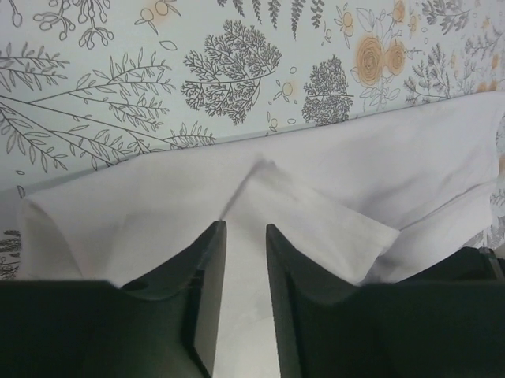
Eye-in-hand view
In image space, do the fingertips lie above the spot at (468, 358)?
yes
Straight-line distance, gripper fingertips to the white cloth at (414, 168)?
roughly 10.9 in
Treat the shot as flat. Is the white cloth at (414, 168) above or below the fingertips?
above
